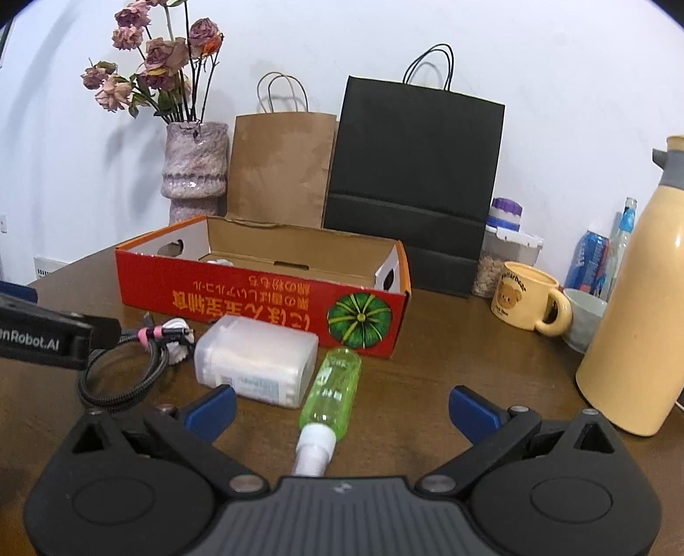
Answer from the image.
[INFO] the bear mug at column 528, row 301 observed depth: 41 centimetres
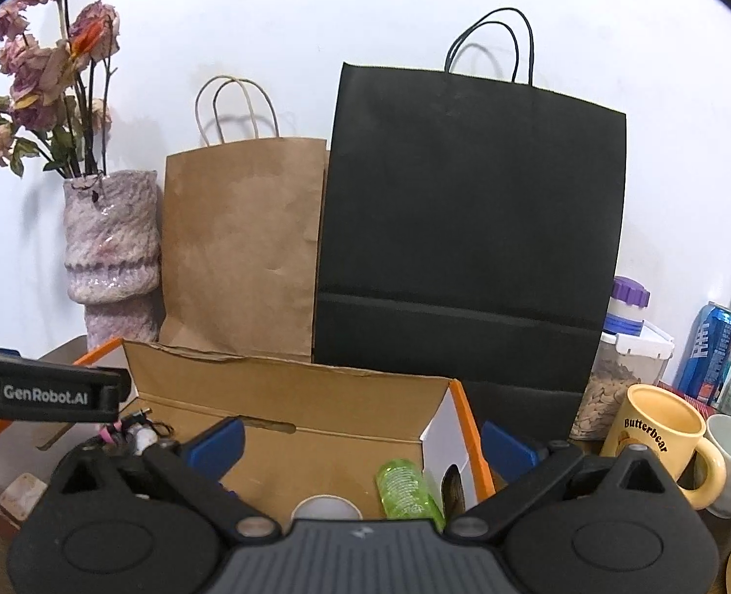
[INFO] the white cup at column 324, row 509 observed depth: 20 centimetres
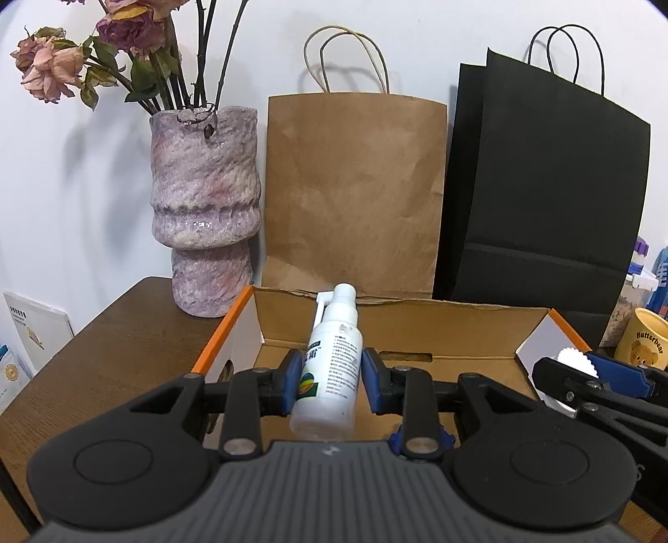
[INFO] the white spray bottle at column 330, row 368 observed depth: 13 centimetres
